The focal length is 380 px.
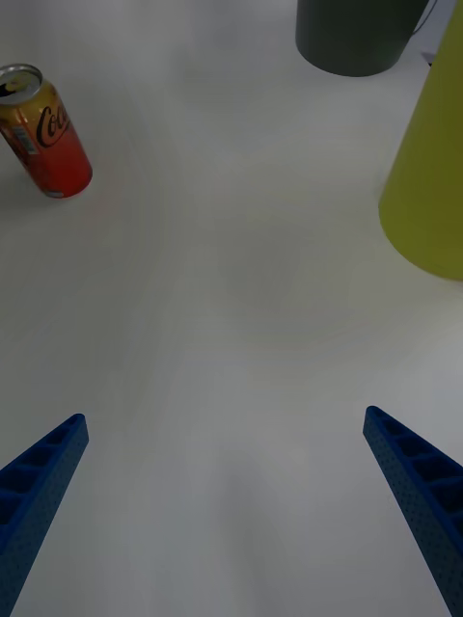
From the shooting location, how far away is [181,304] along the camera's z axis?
1.248ft

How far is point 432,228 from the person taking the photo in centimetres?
34.8

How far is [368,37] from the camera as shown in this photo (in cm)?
47.0

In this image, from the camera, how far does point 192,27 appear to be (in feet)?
1.892

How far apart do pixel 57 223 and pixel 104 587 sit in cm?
34.9

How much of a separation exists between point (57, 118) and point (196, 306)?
22.2 centimetres

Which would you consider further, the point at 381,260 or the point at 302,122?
the point at 302,122

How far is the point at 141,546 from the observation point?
0.954 feet

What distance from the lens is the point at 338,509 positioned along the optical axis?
30.5 centimetres

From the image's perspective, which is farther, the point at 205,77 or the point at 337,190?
the point at 205,77

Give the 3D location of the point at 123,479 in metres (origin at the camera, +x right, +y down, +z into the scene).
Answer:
(-0.085, 0.139, 0.311)

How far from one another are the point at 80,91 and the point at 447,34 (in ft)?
1.465

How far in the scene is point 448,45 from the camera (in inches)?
10.34

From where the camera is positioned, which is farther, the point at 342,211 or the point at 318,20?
the point at 318,20

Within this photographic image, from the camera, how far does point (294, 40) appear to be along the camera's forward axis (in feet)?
1.842

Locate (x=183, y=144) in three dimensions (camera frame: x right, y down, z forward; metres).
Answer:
(-0.055, -0.210, 0.474)

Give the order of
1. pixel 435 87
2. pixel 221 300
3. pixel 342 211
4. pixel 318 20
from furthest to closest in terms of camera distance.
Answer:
pixel 318 20, pixel 342 211, pixel 221 300, pixel 435 87

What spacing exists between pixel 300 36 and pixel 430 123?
0.349 metres

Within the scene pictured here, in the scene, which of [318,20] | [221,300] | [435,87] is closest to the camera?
[435,87]

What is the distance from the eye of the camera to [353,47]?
1.596ft

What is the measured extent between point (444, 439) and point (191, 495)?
22.4cm

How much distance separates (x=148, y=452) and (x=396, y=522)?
0.210 meters

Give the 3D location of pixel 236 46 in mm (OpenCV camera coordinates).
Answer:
(14, -395, 558)
